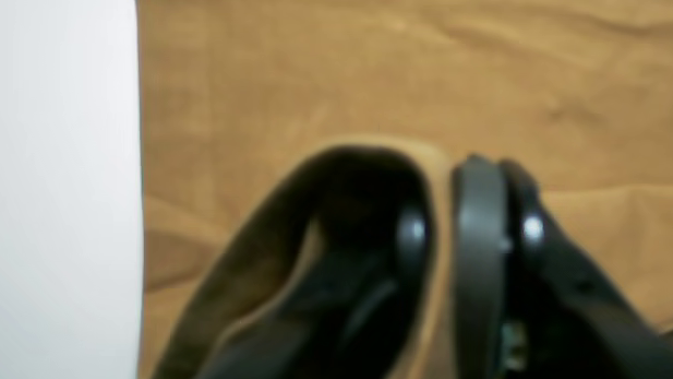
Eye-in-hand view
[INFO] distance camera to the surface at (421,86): 227 mm.
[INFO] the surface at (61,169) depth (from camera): 205 mm.
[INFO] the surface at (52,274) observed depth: 197 mm.
